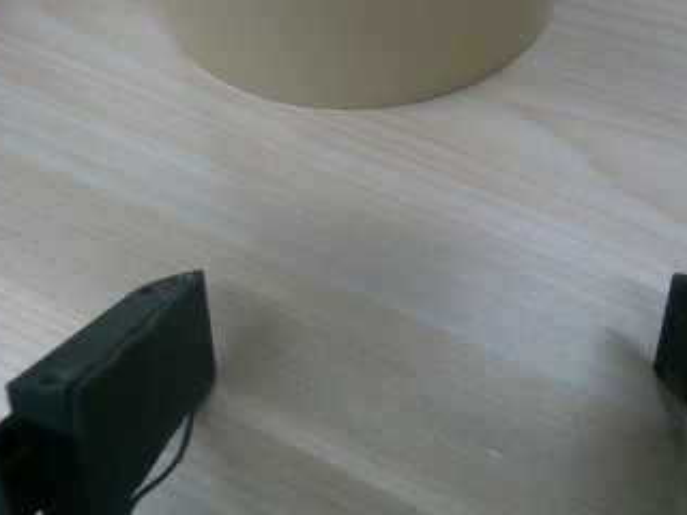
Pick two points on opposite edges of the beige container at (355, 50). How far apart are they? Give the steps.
True size ~ 9.7 cm
Edges: (187, 54), (520, 54)
Apparent size = 520 - 187 = 333 px
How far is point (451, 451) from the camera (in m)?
0.09
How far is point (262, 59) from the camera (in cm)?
11.9
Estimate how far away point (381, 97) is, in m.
0.13
